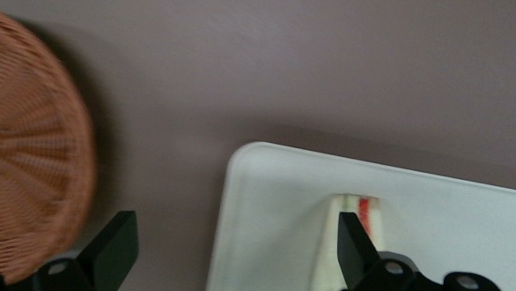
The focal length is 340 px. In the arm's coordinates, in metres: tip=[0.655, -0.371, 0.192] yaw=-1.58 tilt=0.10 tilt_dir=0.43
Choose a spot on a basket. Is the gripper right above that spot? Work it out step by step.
Basket: pixel (25, 165)
Where the gripper would land: (261, 144)
Gap right in the picture ≈ -0.251 m
Gap up in the picture ≈ -0.021 m
Picture right, in the arm's axes = (cos(yaw), sin(yaw)) = (cos(-1.58), sin(-1.58)) = (-0.009, -1.000)
Picture up, in the arm's axes = (-sin(yaw), cos(yaw)) = (1.000, -0.009)
Move = gap right × picture right + gap up × picture up = -0.251 × (-0.009, -1.000) + (-0.021) × (1.000, -0.009) = (-0.019, 0.251) m
New position = tip + move = (0.655, -0.371) + (-0.019, 0.251) = (0.636, -0.120) m
Length of the move = √((-0.019)² + 0.251²) = 0.252 m
Lined up (within 0.02 m)? 0.252 ≥ 0.02, so no
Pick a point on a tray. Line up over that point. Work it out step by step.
Tray: pixel (272, 226)
Where the gripper would land: (261, 144)
Gap right in the picture ≈ 0.011 m
Gap up in the picture ≈ -0.087 m
Picture right, in the arm's axes = (cos(yaw), sin(yaw)) = (cos(-1.58), sin(-1.58)) = (-0.009, -1.000)
Picture up, in the arm's axes = (-sin(yaw), cos(yaw)) = (1.000, -0.009)
Move = gap right × picture right + gap up × picture up = 0.011 × (-0.009, -1.000) + (-0.087) × (1.000, -0.009) = (-0.087, -0.010) m
New position = tip + move = (0.655, -0.371) + (-0.087, -0.010) = (0.568, -0.381) m
Length of the move = √((-0.087)² + (-0.010)²) = 0.088 m
Lined up before moving (within 0.02 m)? 0.088 ≥ 0.02, so no
